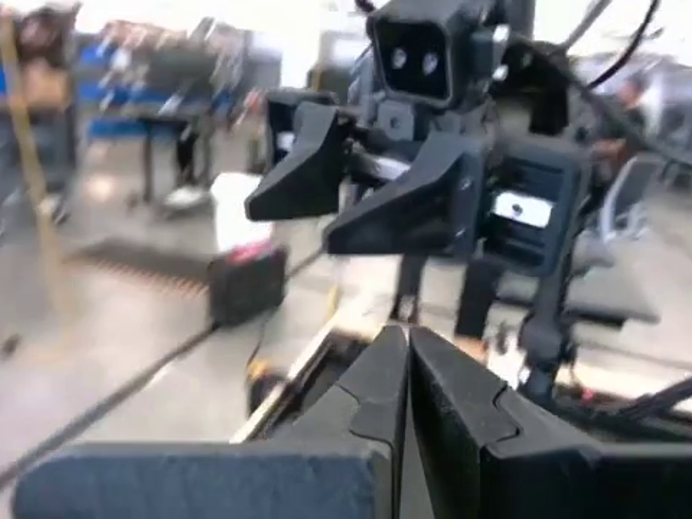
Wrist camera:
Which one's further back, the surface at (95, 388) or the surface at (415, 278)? The surface at (415, 278).
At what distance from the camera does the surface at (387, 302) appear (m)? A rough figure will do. 3.1 meters.
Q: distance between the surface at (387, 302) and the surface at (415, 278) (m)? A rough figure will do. 0.6 meters.
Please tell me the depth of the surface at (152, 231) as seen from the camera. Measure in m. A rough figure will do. 4.0 meters.
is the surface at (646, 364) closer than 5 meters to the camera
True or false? True.
